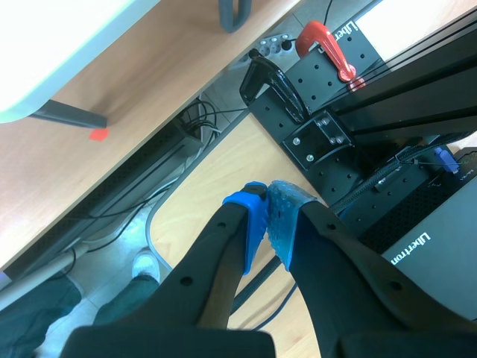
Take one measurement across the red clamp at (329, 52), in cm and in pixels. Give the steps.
Actual size ~ 9.7 cm
Opposite edges: (300, 33), (355, 69)
Size in the image = sqrt((355 - 300)**2 + (69 - 33)**2) = 66 px
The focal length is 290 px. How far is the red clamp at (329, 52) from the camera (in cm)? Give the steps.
Depth = focal length * actual size / size in the image = 290 * 9.7 / 66 = 42.6 cm
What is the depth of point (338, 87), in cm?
40.8
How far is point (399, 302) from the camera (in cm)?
6.1
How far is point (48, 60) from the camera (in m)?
0.201
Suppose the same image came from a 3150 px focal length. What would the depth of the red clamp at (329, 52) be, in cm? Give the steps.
Depth = focal length * actual size / size in the image = 3150 * 9.7 / 66 = 463.0 cm
